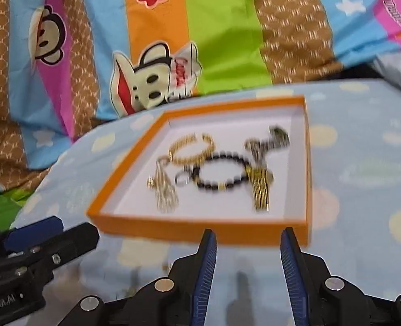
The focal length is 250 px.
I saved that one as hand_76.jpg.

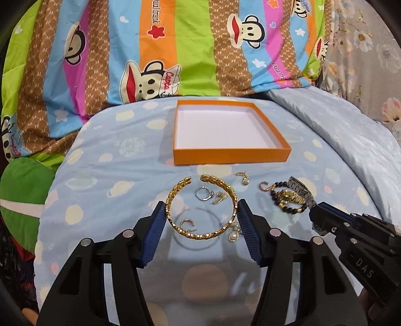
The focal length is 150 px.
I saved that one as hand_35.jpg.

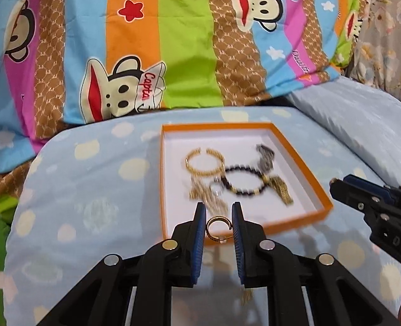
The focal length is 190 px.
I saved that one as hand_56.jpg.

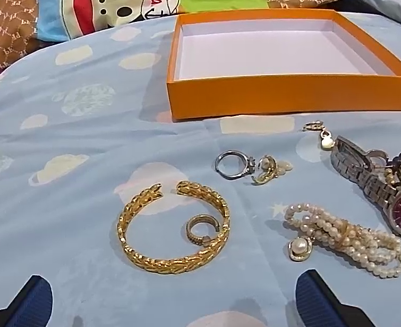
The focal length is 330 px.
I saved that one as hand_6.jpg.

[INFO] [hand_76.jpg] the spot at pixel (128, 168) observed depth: 30.2 cm
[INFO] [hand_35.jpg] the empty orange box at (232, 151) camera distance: 23.5 cm
